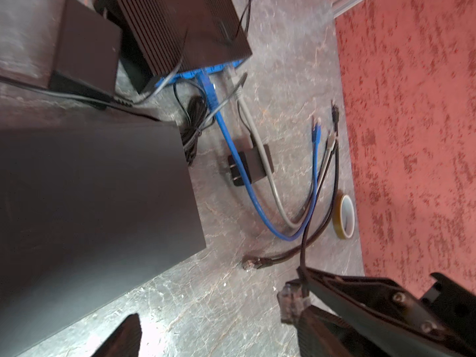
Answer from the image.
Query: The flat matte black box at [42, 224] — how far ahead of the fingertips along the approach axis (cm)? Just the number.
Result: 3.9
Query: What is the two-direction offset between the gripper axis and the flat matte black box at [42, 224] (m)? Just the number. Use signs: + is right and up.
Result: -0.092, 0.023
